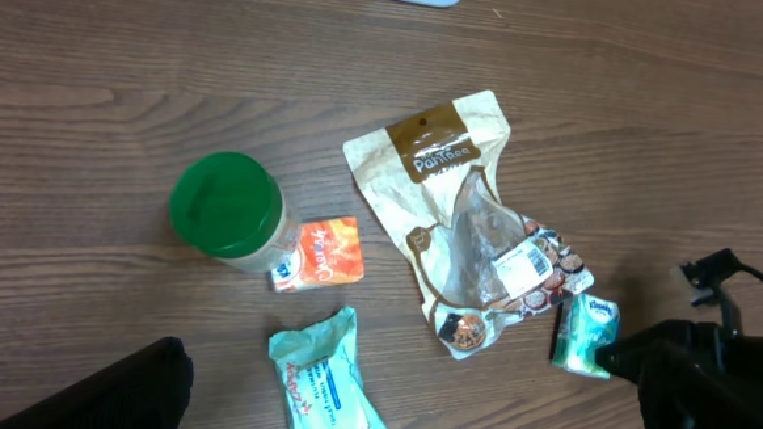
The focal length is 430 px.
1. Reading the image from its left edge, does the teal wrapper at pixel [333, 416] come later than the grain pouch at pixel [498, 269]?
no
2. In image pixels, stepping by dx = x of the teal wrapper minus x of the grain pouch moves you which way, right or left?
left
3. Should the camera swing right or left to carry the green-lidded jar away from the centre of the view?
right
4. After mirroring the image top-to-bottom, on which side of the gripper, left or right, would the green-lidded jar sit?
left
